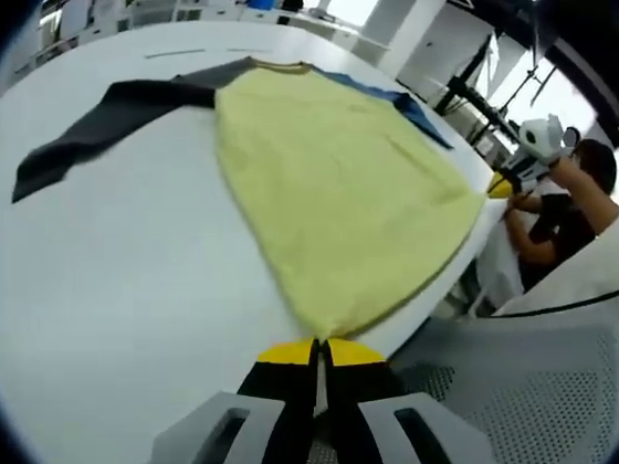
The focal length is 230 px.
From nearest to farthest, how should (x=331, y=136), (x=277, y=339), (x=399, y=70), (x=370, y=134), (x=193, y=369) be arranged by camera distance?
(x=193, y=369) < (x=277, y=339) < (x=331, y=136) < (x=370, y=134) < (x=399, y=70)

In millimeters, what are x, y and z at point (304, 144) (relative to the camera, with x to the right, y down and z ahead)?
(-6, -89, 227)

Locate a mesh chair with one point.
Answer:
(510, 422)

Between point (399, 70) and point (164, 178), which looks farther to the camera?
point (399, 70)

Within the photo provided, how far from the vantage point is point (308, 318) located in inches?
5.27

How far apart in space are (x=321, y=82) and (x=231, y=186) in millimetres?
301

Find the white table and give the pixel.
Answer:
[101,312]

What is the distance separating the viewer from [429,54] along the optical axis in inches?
128.61

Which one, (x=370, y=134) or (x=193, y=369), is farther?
(x=370, y=134)

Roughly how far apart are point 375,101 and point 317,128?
21.5cm

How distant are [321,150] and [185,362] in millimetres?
216

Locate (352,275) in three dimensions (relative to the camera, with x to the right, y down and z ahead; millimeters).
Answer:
(29, 30, 159)

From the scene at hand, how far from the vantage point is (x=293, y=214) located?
0.174 m

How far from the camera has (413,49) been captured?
312.4cm

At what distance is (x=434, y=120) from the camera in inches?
19.99

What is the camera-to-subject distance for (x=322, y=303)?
14.2 cm

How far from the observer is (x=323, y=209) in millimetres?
187

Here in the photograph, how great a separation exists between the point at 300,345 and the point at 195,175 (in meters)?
0.148

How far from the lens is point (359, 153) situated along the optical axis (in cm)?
25.4
